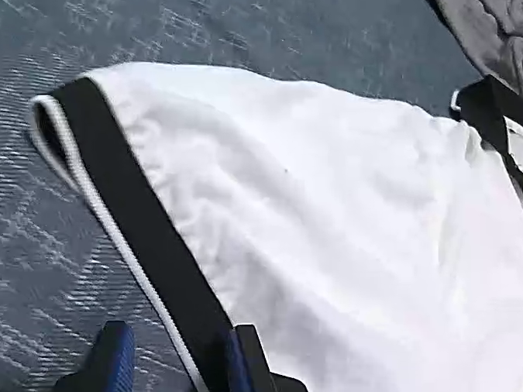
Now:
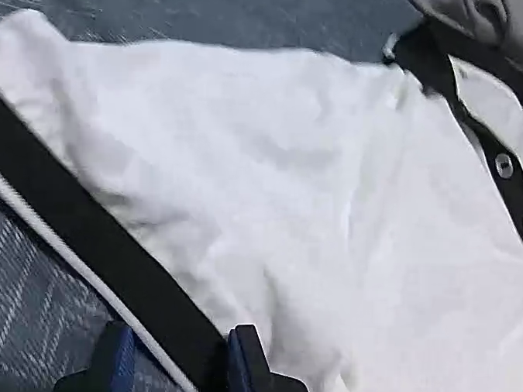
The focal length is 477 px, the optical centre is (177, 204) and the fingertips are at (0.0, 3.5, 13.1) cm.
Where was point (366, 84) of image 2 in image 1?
[442, 131]
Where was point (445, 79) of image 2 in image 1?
[498, 134]
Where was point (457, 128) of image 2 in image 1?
[507, 179]
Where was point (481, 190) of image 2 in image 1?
[521, 236]
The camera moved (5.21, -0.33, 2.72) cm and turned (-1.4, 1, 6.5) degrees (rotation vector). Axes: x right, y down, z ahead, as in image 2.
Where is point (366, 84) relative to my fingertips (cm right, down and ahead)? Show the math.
Same point in image 1: (442, 131)
Lens distortion: too large to triangulate
Depth by eye ≈ 23.2 cm
Right of the camera ≈ 10.0 cm
Down from the camera ≈ -6.3 cm
Offset = (right, down, depth) - fingertips = (10.0, -6.3, 23.2) - (0.0, 3.5, 13.1) = (10.0, -9.8, 10.1) cm
Is that point where the fingertips would close? no
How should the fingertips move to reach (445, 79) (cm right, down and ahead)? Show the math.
Same point in image 1: (498, 134)
Lens distortion: too large to triangulate
Depth by eye ≈ 28.1 cm
Right of the camera ≈ 18.3 cm
Down from the camera ≈ -8.6 cm
Offset = (right, down, depth) - fingertips = (18.3, -8.6, 28.1) - (0.0, 3.5, 13.1) = (18.3, -12.1, 15.0) cm
Is that point where the fingertips would close? no
